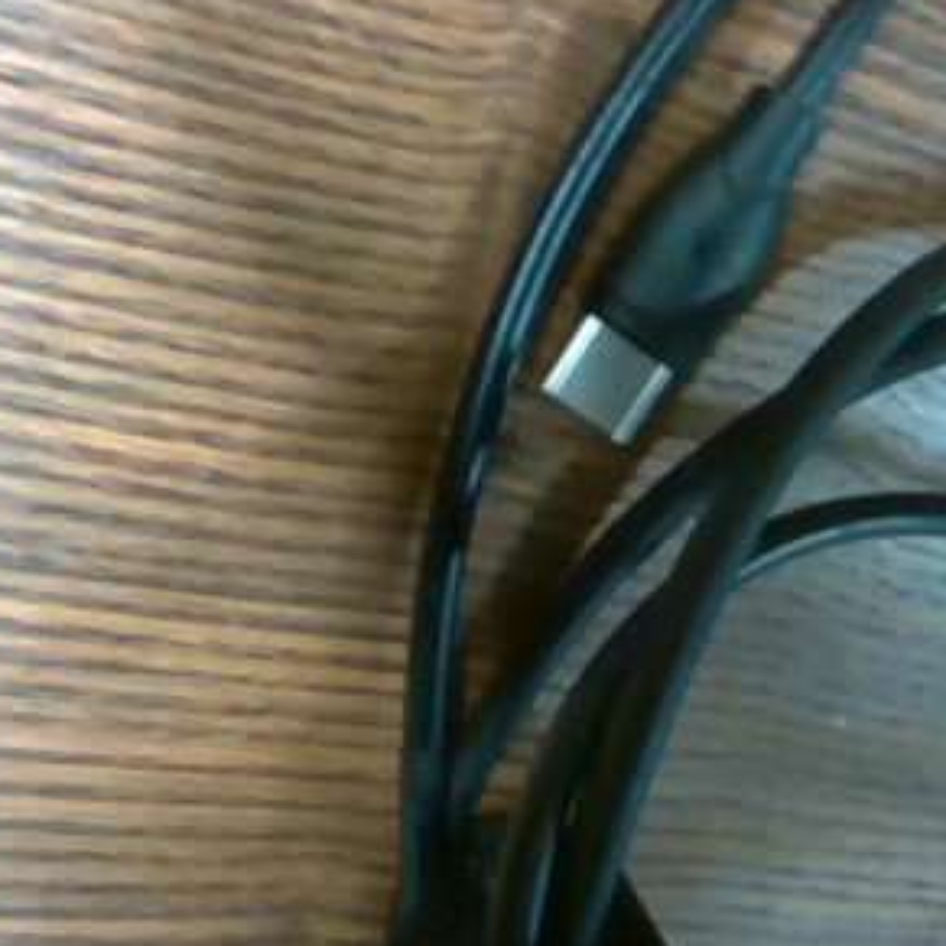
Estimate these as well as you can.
(1) Report the longest visible dimension of the black plug at (687, 268). Report lengths in centimeters.
Solution: About 3.0 centimetres, I think.
(2) Width of the black plug at (687, 268) please. Report lengths in centimeters.
Solution: I'd say 1.2 centimetres.
(3) Where along the depth axis is the black plug at (687, 268), counting from the camera in centimeters?
Solution: I'd estimate 8.4 centimetres.
